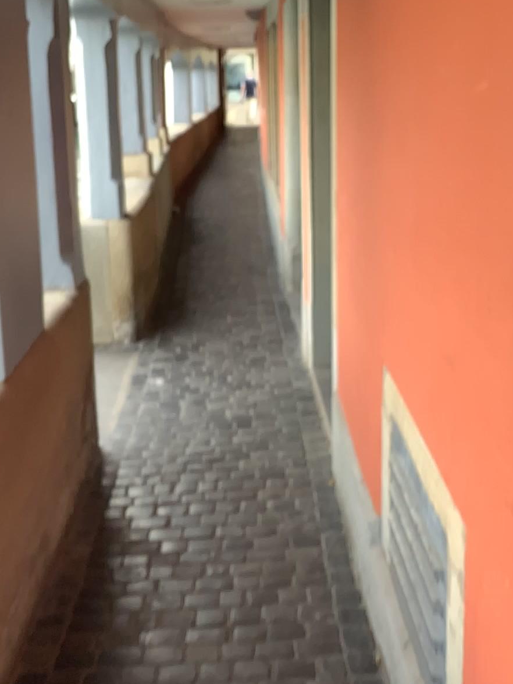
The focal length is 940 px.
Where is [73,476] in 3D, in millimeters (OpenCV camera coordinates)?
(-659, 483, 3389)

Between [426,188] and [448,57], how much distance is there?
0.32 m

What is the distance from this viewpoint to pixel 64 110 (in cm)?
341

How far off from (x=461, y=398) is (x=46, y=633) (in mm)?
1578

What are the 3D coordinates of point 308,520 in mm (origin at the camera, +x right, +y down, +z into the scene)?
(183, 621, 3293)

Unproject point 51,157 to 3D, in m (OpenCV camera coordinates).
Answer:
(-0.74, -0.67, 3.37)

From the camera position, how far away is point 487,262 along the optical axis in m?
1.42

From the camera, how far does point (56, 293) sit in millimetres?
3420

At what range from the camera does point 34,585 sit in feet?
9.03

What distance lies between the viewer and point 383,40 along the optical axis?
2.23 metres

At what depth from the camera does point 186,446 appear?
402 centimetres

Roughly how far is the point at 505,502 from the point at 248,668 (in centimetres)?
132

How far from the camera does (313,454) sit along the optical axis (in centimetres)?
387

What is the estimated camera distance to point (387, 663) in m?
2.36

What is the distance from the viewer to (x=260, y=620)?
2.69 meters
